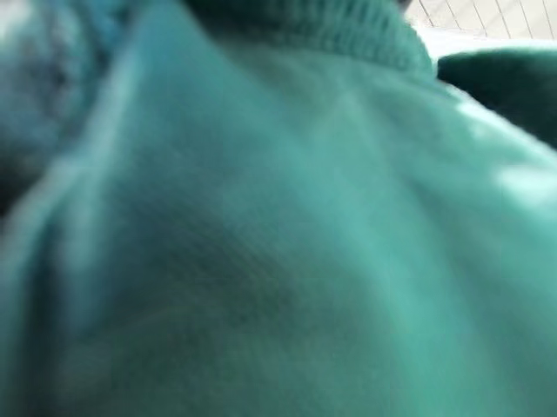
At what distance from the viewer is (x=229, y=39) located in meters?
0.061

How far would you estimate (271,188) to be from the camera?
0.050m

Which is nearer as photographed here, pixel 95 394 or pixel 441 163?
pixel 95 394

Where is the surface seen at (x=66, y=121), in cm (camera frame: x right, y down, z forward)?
(-3.9, -2.0, 5.4)

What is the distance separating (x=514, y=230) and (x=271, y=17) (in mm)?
68

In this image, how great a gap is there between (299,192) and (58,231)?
41mm

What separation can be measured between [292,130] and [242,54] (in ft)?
0.071

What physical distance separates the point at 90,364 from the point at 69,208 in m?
0.025

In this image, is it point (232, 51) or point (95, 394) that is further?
point (232, 51)

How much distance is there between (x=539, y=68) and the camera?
0.279 ft

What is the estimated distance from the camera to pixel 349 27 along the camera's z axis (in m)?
0.066

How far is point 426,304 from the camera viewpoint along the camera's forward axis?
48mm

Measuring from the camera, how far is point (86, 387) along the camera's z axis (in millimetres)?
37

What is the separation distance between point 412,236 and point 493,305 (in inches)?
0.70

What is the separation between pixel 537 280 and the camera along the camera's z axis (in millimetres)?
50

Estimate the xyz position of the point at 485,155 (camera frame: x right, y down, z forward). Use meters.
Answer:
(0.050, -0.014, 0.061)

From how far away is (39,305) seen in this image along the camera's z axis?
0.141ft

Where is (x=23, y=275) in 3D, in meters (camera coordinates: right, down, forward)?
(-0.039, 0.009, 0.044)

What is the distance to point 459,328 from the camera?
0.153ft

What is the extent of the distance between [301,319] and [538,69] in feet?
0.367
